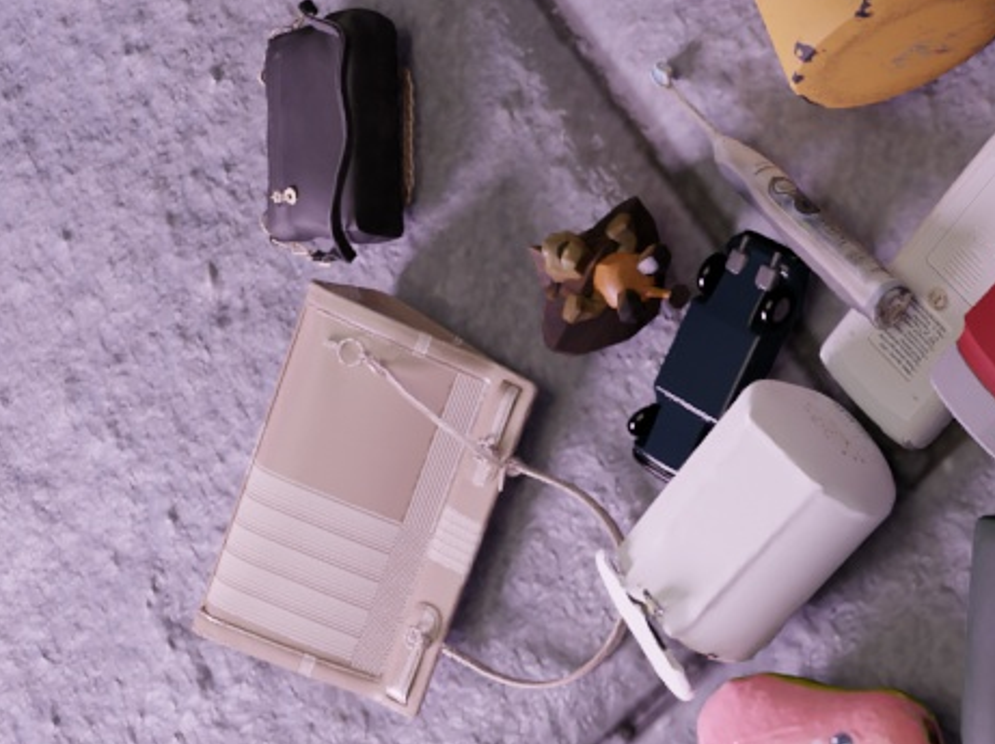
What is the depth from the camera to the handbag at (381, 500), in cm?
90.9
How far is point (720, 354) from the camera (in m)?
0.821
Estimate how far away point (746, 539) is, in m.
0.766
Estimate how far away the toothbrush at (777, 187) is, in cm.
82.6
